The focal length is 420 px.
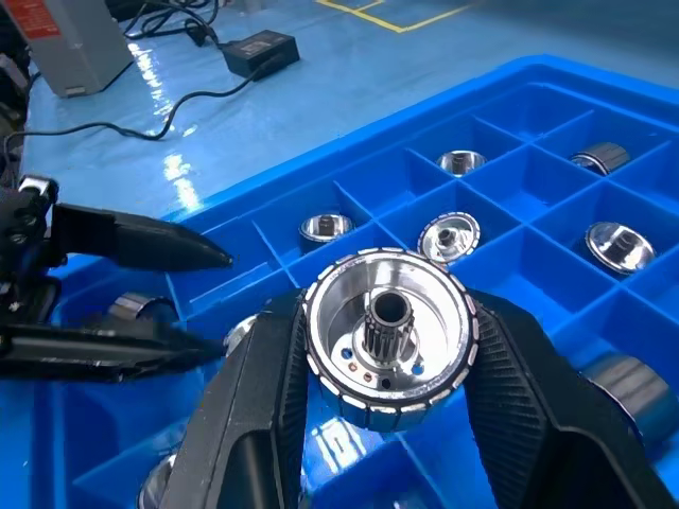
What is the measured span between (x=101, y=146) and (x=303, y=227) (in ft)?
1.096

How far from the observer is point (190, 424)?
61 millimetres

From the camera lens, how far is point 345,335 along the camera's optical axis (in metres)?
0.090

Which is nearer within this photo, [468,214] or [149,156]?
[468,214]

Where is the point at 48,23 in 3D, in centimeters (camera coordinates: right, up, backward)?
(-33.1, 26.1, -47.8)

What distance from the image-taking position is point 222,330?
0.641ft

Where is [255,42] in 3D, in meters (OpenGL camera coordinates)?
(-0.095, 0.246, -0.493)

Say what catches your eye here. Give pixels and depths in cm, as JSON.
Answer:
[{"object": "shiny metal roller", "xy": [388, 334], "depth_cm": 7.9}]

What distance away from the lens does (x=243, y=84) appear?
46.9 cm

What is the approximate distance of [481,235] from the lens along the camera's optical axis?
0.693ft

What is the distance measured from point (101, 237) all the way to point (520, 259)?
18.9cm

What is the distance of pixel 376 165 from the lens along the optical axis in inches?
9.36

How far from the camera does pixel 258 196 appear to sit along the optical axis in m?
0.217

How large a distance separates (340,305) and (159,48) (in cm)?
69.9

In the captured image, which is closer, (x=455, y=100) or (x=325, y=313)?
(x=325, y=313)

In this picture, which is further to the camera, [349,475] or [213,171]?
[213,171]

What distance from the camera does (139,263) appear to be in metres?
0.180

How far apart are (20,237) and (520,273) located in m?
0.211
